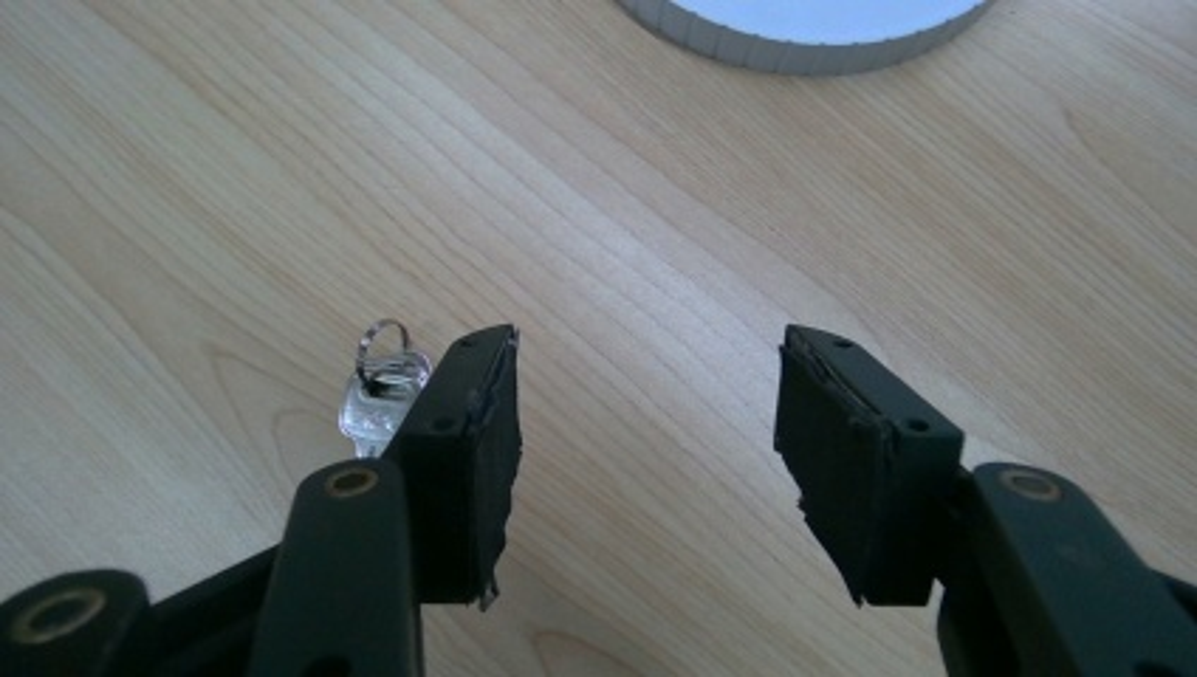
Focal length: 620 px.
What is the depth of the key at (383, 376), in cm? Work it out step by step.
Actual size ≈ 3.3 cm
Edges: (347, 436), (408, 338)
Size in pixels = √((408 − 347)² + (436 − 338)²) = 115 px
Distance = focal length × actual size ÷ size in pixels = 620 × 3.3 ÷ 115 = 17.8 cm
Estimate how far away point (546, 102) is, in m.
0.198
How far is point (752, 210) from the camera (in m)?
0.192
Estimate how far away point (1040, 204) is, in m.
0.191
